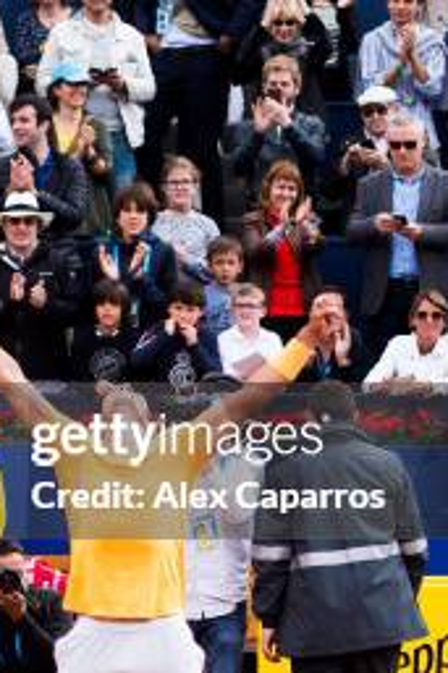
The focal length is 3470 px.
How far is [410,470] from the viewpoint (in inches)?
697

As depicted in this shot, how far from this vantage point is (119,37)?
20.2m

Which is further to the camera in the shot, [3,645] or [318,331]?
[3,645]

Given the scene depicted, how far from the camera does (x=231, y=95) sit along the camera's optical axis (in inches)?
853

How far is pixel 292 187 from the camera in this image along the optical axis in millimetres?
18954

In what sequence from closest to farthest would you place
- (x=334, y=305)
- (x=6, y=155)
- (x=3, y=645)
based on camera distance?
(x=334, y=305) → (x=3, y=645) → (x=6, y=155)

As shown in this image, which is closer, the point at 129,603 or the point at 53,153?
the point at 129,603

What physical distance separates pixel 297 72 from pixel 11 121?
166 centimetres

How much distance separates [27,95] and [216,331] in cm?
221

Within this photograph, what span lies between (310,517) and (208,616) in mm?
602

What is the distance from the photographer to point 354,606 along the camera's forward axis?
14211 millimetres

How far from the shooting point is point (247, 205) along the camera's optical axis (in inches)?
800

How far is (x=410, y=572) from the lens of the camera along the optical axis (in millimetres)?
14644

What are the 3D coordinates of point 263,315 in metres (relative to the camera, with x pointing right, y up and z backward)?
(0.21, 0.11, -18.67)

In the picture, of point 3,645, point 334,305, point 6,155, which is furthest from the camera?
point 6,155

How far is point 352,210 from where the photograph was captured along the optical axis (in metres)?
19.6

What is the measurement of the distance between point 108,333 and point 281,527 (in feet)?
13.6

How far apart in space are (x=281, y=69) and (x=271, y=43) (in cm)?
76

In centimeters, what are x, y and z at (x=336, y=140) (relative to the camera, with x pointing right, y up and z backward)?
(67, 117, -2067)

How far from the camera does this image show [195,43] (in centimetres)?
2064

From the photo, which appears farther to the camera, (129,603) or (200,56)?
(200,56)

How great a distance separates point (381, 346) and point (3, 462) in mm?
2456

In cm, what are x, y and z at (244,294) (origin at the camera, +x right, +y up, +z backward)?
(11, 22, -1816)
